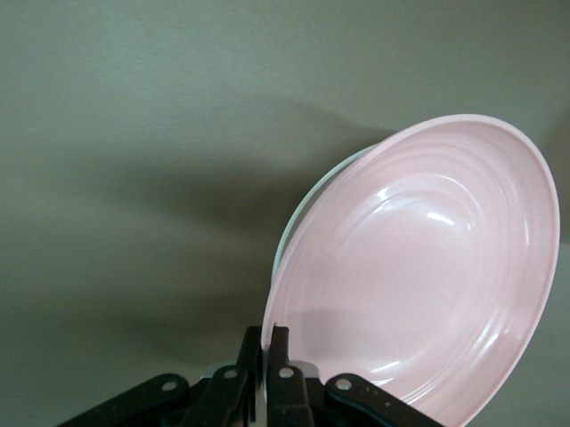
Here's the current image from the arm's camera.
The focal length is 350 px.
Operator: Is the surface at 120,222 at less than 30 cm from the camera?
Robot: Yep.
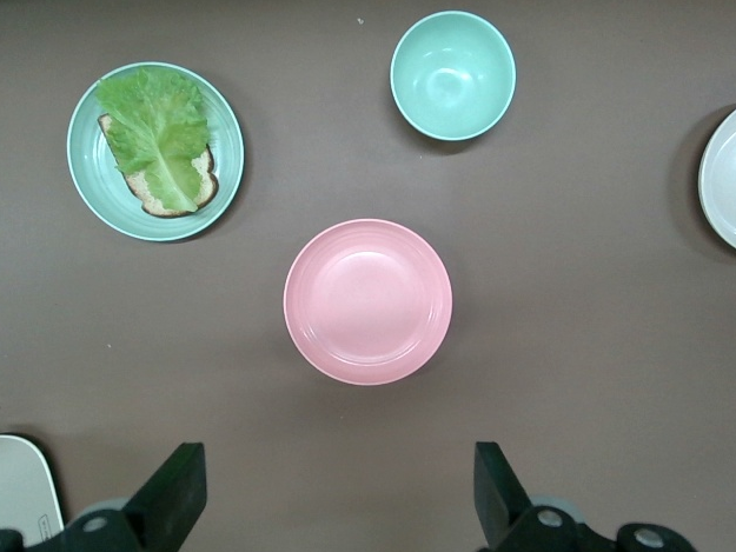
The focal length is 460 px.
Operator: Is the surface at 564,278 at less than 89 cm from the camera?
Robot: Yep.
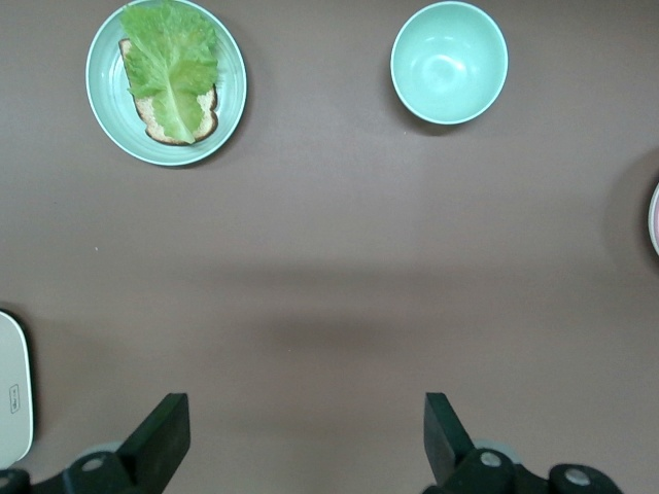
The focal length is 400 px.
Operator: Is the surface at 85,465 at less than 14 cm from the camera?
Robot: Yep.
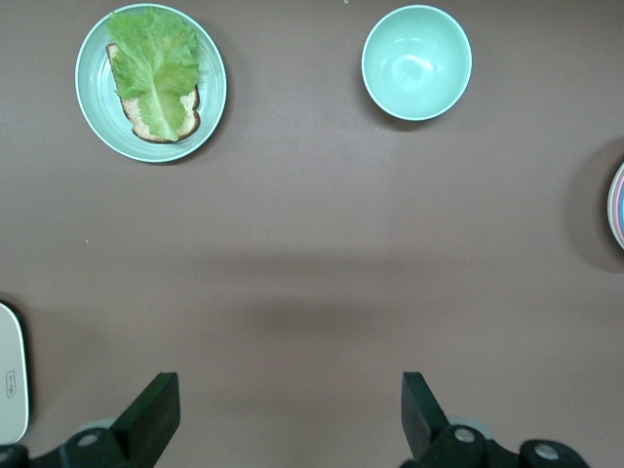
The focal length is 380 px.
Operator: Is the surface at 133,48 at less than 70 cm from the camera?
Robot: Yep.
